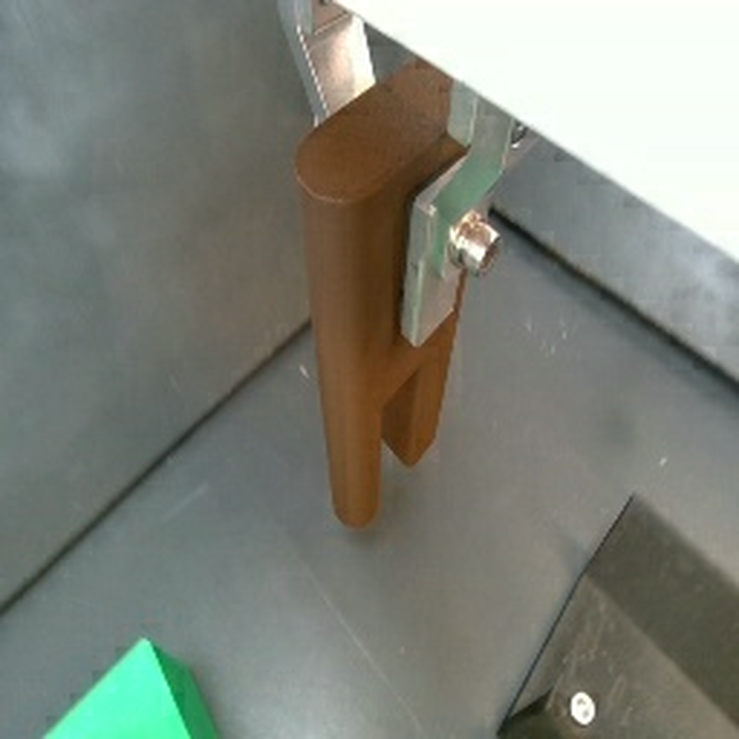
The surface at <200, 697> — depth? The surface at <200, 697> sits about 217 mm away.
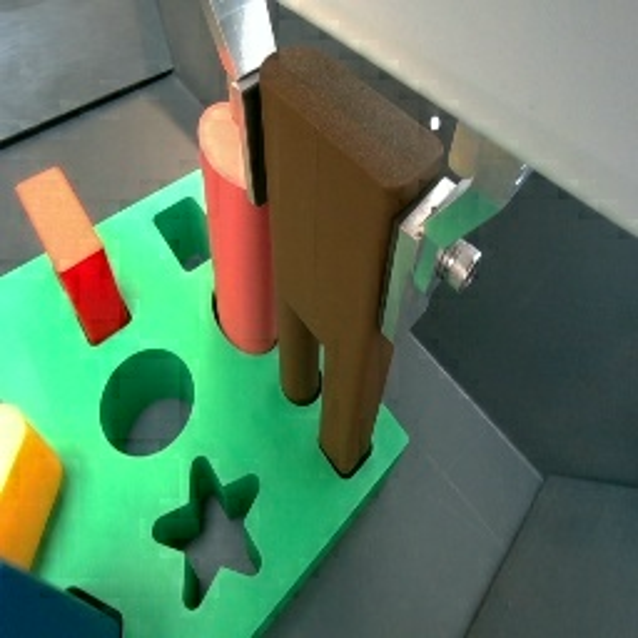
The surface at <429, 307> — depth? The surface at <429, 307> sits about 307 mm away.
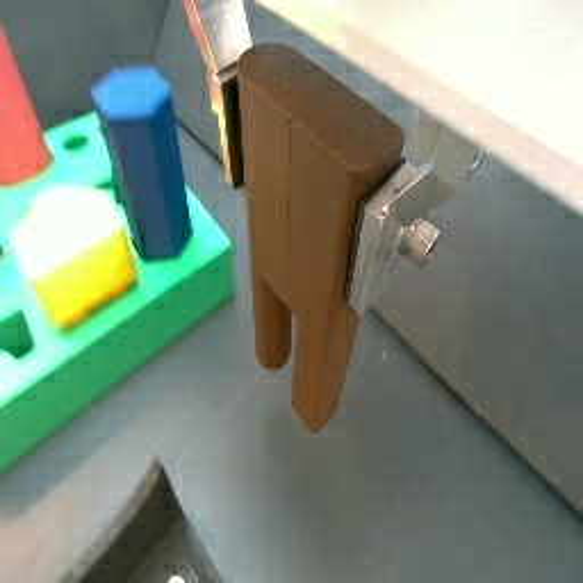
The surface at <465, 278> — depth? The surface at <465, 278> sits about 295 mm away.
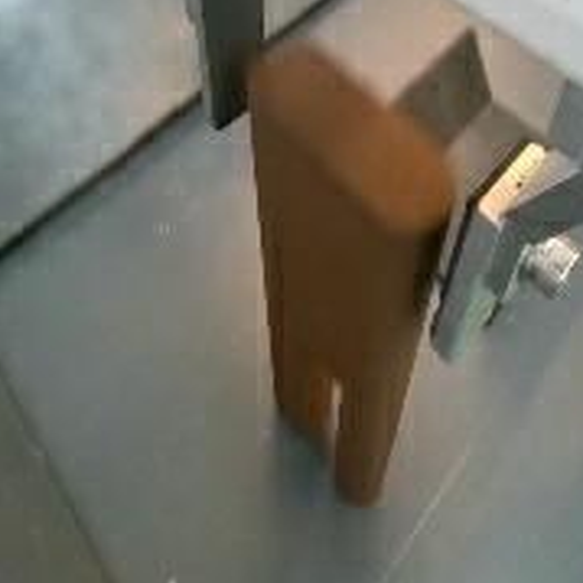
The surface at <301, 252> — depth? The surface at <301, 252> sits about 159 mm away.
